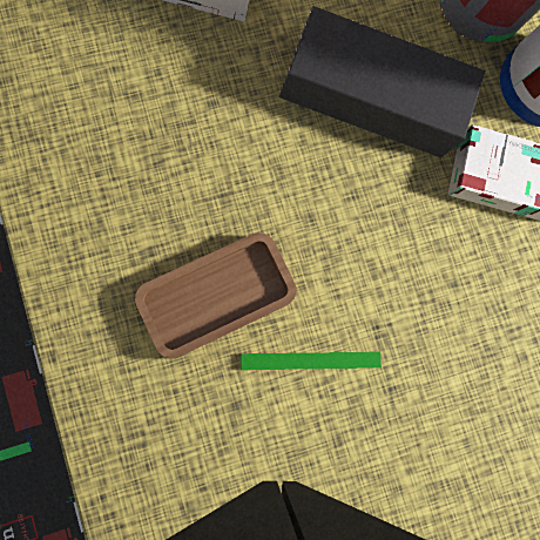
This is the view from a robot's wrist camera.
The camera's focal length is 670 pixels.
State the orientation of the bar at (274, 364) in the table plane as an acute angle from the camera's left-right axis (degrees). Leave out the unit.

1

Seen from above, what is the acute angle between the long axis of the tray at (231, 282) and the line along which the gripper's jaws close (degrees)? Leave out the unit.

27

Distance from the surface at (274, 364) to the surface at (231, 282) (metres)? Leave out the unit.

0.06

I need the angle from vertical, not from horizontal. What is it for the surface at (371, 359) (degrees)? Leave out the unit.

90

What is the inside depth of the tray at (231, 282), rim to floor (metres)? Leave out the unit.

0.01

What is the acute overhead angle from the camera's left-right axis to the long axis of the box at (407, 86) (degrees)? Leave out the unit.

19

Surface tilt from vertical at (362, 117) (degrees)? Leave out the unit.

0

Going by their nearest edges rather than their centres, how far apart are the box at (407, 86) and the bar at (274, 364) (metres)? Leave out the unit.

0.14

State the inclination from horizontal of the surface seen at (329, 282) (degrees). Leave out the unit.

0

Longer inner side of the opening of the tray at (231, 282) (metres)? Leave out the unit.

0.09

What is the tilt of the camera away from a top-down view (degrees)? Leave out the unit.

12

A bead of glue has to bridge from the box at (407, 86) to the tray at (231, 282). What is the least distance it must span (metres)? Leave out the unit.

0.10

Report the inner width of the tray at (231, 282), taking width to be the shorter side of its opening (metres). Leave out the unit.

0.04

